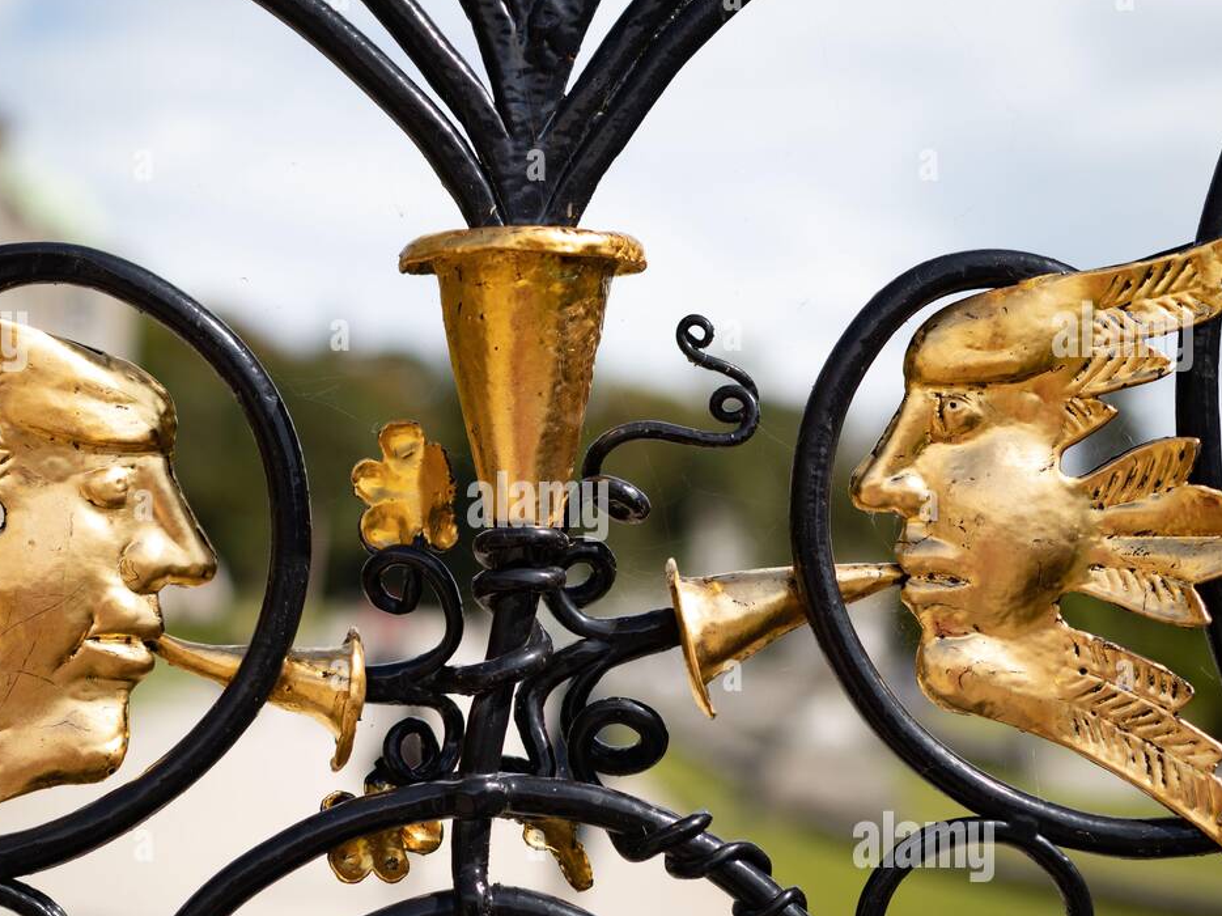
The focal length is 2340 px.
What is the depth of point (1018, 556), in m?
1.047
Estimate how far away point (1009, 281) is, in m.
1.058
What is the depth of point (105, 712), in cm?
102.9
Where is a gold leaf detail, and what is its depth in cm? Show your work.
Pixel: (406, 491)
Opposite edges: (399, 422), (411, 541)
Size in pixels = √((411 - 399)² + (541 - 422)²) = 120 px
True size ≈ 5.4 cm
Distance = focal length × true size / size in pixels = 2340 × 5.4 / 120 = 105.3 cm
